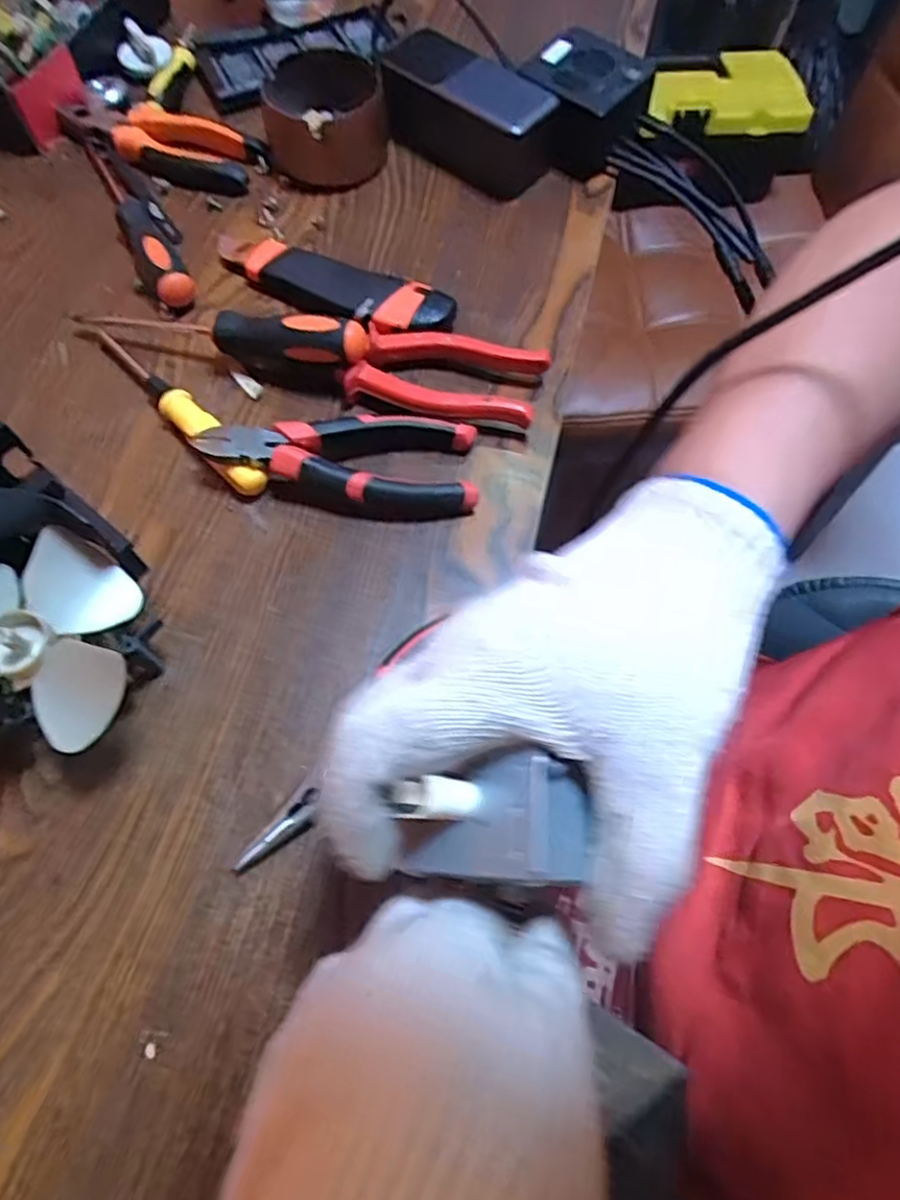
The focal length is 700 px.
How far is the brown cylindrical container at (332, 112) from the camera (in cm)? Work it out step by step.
Edges: (324, 48), (324, 191)
Physical size parallel to the image plane ≈ 10.5 cm
Size in the image = 191 − 48 = 143 px
Depth = focal length × physical size / size in the image = 700 × 10.5 / 143 = 51.4 cm
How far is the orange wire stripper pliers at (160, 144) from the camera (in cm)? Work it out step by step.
Edges: (57, 112), (248, 175)
Physical size parallel to the image plane ≈ 15.0 cm
Size in the image = √((248 − 57)² + (175 − 112)²) = 201 px
Depth = focal length × physical size / size in the image = 700 × 15.0 / 201 = 52.2 cm
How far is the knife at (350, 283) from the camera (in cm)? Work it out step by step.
Edges: (219, 254), (453, 324)
Physical size parallel to the image plane ≈ 16.3 cm
Size in the image = √((453 − 219)² + (324 − 254)²) = 244 px
Depth = focal length × physical size / size in the image = 700 × 16.3 / 244 = 46.8 cm
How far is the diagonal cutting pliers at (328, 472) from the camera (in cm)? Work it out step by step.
Edges: (195, 436), (466, 452)
Physical size parallel to the image plane ≈ 15.8 cm
Size in the image = √((466 − 195)² + (452 − 436)²) = 271 px
Depth = focal length × physical size / size in the image = 700 × 15.8 / 271 = 40.8 cm
